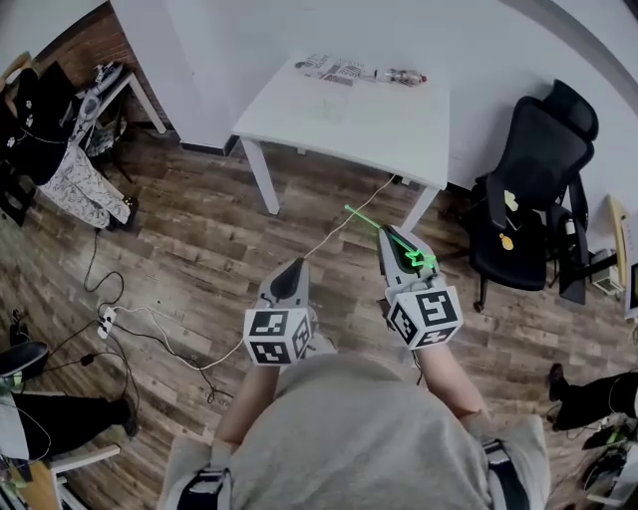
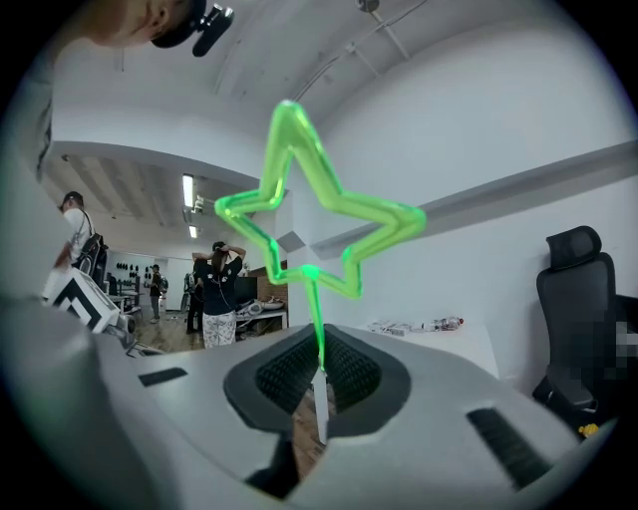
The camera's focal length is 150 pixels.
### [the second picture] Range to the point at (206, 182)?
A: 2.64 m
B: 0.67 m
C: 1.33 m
A

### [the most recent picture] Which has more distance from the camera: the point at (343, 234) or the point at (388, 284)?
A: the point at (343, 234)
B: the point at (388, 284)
A

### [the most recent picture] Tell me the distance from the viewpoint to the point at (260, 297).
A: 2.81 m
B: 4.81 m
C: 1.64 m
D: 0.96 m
A

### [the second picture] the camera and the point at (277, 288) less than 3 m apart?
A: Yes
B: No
A

